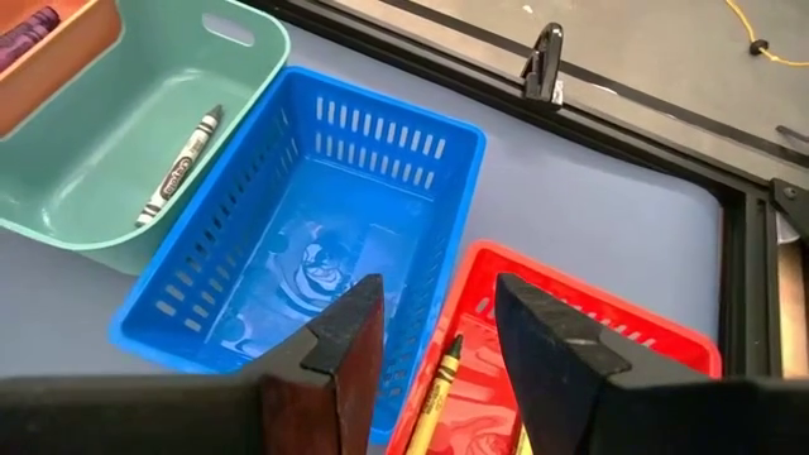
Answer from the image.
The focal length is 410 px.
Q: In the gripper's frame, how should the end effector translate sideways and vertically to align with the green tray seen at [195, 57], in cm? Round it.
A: Shift 14 centimetres left and 6 centimetres up.
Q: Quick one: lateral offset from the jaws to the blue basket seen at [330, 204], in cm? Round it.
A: Probably 5 centimetres left.
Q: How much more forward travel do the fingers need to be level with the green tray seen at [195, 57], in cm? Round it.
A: The green tray seen at [195, 57]: 19 centimetres.
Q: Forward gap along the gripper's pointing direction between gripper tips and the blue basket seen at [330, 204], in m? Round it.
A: Approx. 0.14 metres.
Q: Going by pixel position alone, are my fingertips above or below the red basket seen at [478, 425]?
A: The fingertips appear above the red basket seen at [478, 425] in the 2D image.
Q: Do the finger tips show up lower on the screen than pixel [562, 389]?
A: No.
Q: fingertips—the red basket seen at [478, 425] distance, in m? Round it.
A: 0.12 metres, roughly.
